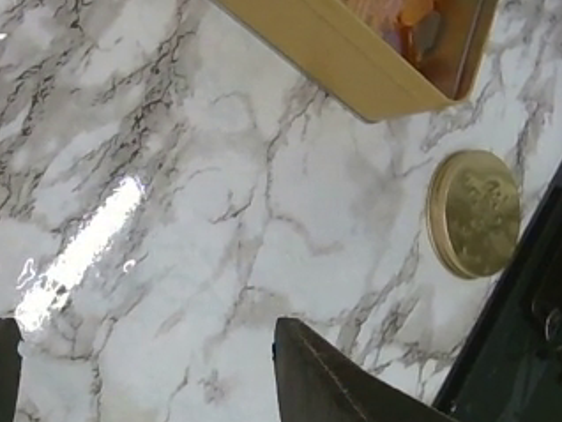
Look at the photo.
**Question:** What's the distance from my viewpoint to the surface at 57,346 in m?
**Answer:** Around 0.285 m

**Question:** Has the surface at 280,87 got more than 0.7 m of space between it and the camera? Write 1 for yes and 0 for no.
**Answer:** 0

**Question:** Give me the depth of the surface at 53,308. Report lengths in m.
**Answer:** Around 0.285 m

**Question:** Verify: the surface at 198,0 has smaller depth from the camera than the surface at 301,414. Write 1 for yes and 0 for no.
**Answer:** 0

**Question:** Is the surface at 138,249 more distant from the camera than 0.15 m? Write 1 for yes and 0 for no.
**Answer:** 1

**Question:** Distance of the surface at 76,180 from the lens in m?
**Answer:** Around 0.296 m

